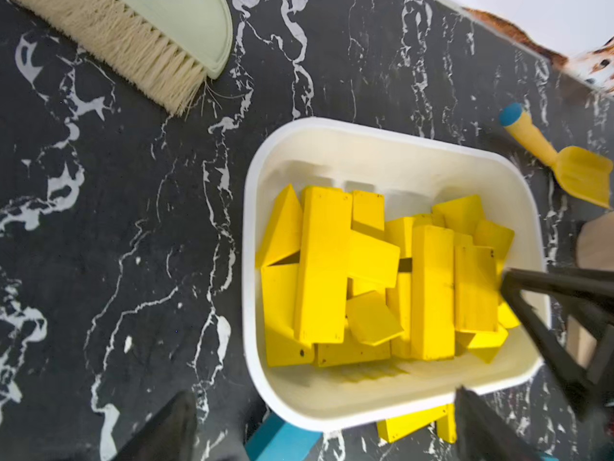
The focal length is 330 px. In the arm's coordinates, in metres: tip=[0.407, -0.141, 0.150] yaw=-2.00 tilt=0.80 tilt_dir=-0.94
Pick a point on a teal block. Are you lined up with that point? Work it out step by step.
Teal block: at (278, 446)
Going straight down, the gripper lands at: (261, 364)
Gap right in the picture ≈ 0.023 m
Gap up in the picture ≈ -0.051 m
Picture right, in the arm's axes = (cos(yaw), sin(yaw)) = (cos(-2.00), sin(-2.00)) = (-0.416, -0.909)
Picture up, in the arm's axes = (-sin(yaw), cos(yaw)) = (0.909, -0.416)
Move = gap right × picture right + gap up × picture up = 0.023 × (-0.416, -0.909) + (-0.051) × (0.909, -0.416) = (-0.056, 0.000) m
Goal = tip + move = (0.407, -0.141) + (-0.056, 0.000) = (0.351, -0.141) m
Length of the move = √((-0.056)² + 0.000²) = 0.056 m
Lined up (within 0.02 m)? 0.056 ≥ 0.02, so no
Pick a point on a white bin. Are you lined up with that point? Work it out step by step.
White bin: at (317, 152)
Going straight down, the gripper lands at: (261, 364)
Gap right in the picture ≈ 0.039 m
Gap up in the picture ≈ 0.120 m
Picture right, in the arm's axes = (cos(yaw), sin(yaw)) = (cos(-2.00), sin(-2.00)) = (-0.416, -0.909)
Picture up, in the arm's axes = (-sin(yaw), cos(yaw)) = (0.909, -0.416)
Move = gap right × picture right + gap up × picture up = 0.039 × (-0.416, -0.909) + 0.120 × (0.909, -0.416) = (0.093, -0.085) m
Goal = tip + move = (0.407, -0.141) + (0.093, -0.085) = (0.500, -0.226) m
Length of the move = √(0.093² + (-0.085)²) = 0.126 m
Lined up (within 0.02 m)? 0.126 ≥ 0.02, so no
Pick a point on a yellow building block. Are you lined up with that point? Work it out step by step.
Yellow building block: at (326, 215)
Going straight down, the gripper lands at: (261, 364)
Gap right in the picture ≈ 0.044 m
Gap up in the picture ≈ 0.079 m
Picture right, in the arm's axes = (cos(yaw), sin(yaw)) = (cos(-2.00), sin(-2.00)) = (-0.416, -0.909)
Picture up, in the arm's axes = (-sin(yaw), cos(yaw)) = (0.909, -0.416)
Move = gap right × picture right + gap up × picture up = 0.044 × (-0.416, -0.909) + 0.079 × (0.909, -0.416) = (0.054, -0.073) m
Goal = tip + move = (0.407, -0.141) + (0.054, -0.073) = (0.461, -0.214) m
Length of the move = √(0.054² + (-0.073)²) = 0.091 m
Lined up (within 0.02 m)? 0.091 ≥ 0.02, so no
